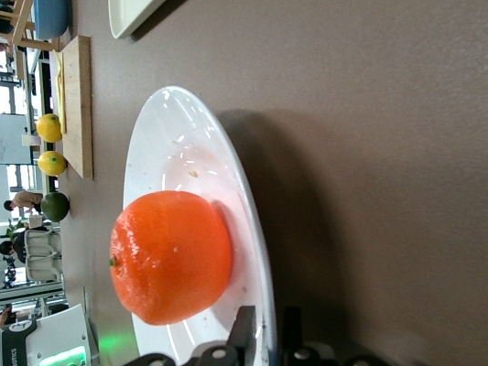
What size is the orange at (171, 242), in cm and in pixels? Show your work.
Actual span ≈ 6.9 cm
Edge pixels: (171, 191), (171, 323)
Apparent span = 323 − 191 = 132 px
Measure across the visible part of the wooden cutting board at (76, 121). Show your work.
Actual span ≈ 23.6 cm
Edge pixels: (75, 38), (78, 173)
Apparent span = √((78 − 75)² + (173 − 38)²) = 135 px
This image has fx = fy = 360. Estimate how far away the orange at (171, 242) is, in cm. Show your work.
Distance = focal length × actual span ÷ apparent span = 360 × 6.9 ÷ 132 = 18.8 cm
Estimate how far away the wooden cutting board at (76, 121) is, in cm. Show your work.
Distance = focal length × actual span ÷ apparent span = 360 × 23.6 ÷ 135 = 62.9 cm
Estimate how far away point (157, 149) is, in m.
0.24
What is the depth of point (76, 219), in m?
0.87
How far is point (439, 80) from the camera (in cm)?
10.8
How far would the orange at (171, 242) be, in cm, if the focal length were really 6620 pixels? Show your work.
Distance = focal length × actual span ÷ apparent span = 6620 × 6.9 ÷ 132 = 346.0 cm
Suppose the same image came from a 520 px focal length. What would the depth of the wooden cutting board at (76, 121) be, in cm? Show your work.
Distance = focal length × actual span ÷ apparent span = 520 × 23.6 ÷ 135 = 90.9 cm
